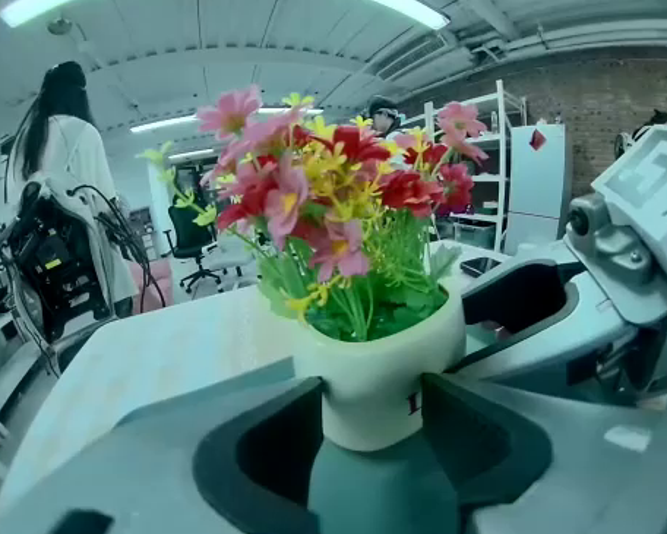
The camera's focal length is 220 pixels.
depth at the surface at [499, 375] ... 0.08 m
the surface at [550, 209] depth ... 1.37 m
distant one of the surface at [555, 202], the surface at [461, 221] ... the surface at [461, 221]
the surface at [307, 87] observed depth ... 3.35 m
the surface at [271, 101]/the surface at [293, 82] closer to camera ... the surface at [293, 82]
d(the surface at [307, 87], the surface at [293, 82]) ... 0.32 m
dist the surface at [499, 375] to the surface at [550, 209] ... 2.30 m
